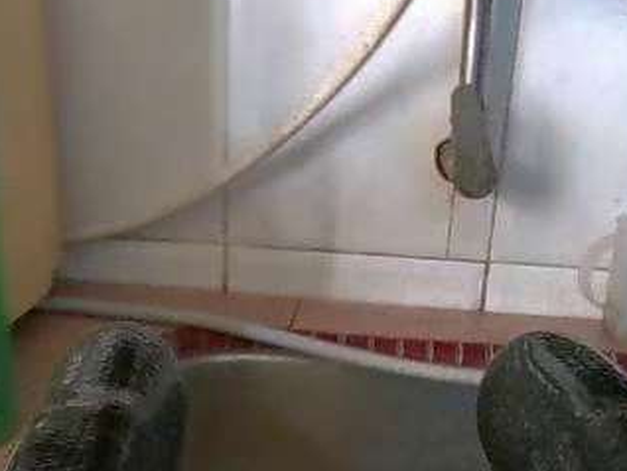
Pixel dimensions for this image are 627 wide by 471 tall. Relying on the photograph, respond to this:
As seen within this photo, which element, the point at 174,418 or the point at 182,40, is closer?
the point at 174,418

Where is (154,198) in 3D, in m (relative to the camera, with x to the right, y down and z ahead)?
(-0.115, -0.026, 0.574)

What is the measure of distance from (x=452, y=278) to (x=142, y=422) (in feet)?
1.674

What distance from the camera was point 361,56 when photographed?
19.14 inches

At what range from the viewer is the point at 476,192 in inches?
19.14

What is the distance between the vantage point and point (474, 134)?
0.474 meters

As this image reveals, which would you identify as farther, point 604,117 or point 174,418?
point 604,117

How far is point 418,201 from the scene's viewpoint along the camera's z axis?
56.1 cm

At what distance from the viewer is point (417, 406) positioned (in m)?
0.506

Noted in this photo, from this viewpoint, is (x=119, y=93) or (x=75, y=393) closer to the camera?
(x=75, y=393)

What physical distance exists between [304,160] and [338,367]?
0.148 metres

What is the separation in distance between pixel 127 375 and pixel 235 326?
1.408 feet

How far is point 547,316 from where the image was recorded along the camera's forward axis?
0.567 metres

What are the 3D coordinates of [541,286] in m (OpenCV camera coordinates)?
(0.160, 0.037, 0.568)

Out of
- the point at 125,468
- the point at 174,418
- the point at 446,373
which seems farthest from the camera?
the point at 446,373

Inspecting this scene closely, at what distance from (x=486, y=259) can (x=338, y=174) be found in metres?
0.120

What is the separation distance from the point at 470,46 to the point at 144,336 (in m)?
0.438

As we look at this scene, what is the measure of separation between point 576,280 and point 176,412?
0.505 metres

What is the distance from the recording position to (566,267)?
0.563 m

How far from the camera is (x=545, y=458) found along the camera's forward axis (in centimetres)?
8.6

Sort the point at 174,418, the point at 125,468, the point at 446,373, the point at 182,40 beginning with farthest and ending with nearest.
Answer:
the point at 182,40 → the point at 446,373 → the point at 174,418 → the point at 125,468

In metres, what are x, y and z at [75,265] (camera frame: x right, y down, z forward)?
(-0.177, 0.022, 0.588)

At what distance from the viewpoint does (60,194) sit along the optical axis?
1.890ft
